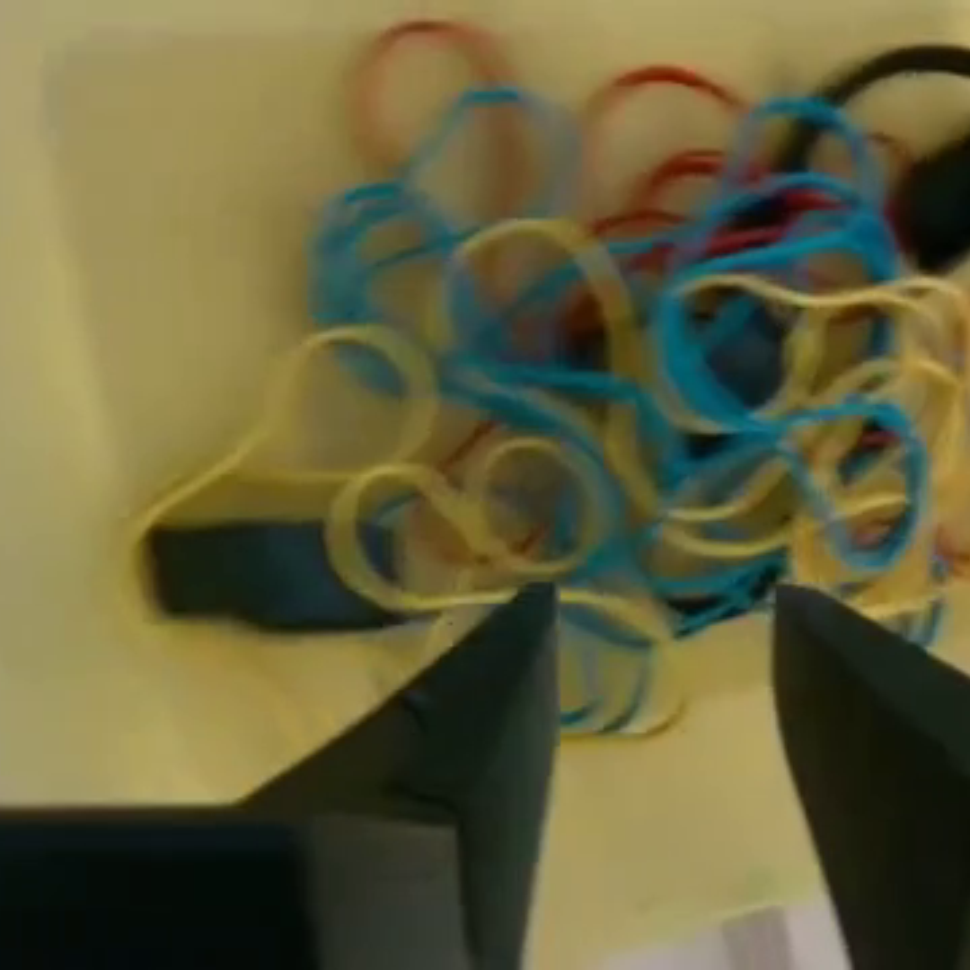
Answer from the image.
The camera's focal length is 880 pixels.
Query: How far left/right must the TCP travel to sit in line with the yellow bin @ [74, 157]?
[A] right by 0.114 m
[B] left by 0.114 m
Result: B
Query: To aim straight at the yellow bin @ [74, 157], how far up or down in the gripper's frame should the gripper travel?
[A] down by 0.056 m
[B] up by 0.056 m
Result: B
Query: Compute the distance along the gripper's forward axis from the finger tips to the yellow bin @ [74, 157].
[A] 0.042 m
[B] 0.181 m
[C] 0.374 m
[D] 0.088 m
Result: D
